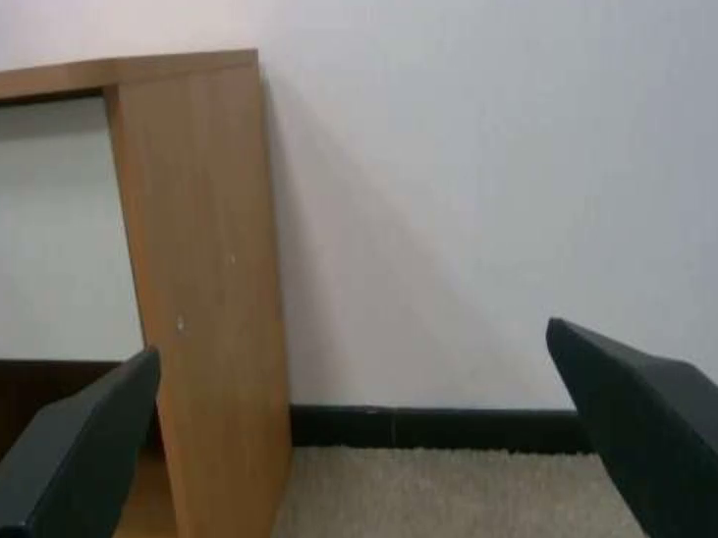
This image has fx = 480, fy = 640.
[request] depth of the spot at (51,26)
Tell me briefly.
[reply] Roughly 618 mm.
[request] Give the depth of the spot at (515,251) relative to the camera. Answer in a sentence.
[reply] It's 615 mm away.
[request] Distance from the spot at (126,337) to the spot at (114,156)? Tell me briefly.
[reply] Straight line: 105 mm.
